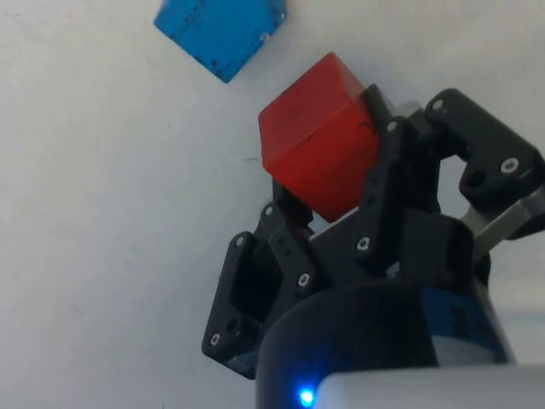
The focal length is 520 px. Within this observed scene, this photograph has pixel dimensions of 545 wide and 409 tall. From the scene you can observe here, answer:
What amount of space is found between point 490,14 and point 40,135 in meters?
0.301

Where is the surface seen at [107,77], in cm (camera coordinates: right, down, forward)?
(-10.6, -8.7, 33.4)

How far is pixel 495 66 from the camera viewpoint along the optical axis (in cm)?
33.2

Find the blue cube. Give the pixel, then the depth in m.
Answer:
[220,30], 0.266 m

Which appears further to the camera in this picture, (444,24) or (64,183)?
(64,183)

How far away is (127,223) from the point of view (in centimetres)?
40.9

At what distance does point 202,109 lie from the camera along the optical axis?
1.141ft

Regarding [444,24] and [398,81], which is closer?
[444,24]

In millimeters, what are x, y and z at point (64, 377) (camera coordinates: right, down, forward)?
(-215, 168, 536)

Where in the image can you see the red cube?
[320,137]

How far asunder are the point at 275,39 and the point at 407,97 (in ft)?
0.314

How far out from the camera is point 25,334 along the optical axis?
1.614 ft

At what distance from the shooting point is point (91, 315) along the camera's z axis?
47.6cm

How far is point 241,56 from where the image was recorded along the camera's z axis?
0.903 ft

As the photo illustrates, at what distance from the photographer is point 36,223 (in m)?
0.409

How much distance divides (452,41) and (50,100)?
260mm

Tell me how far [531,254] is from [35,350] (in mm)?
462

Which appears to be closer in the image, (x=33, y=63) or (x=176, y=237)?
(x=33, y=63)

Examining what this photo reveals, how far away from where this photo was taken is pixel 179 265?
43.8 centimetres
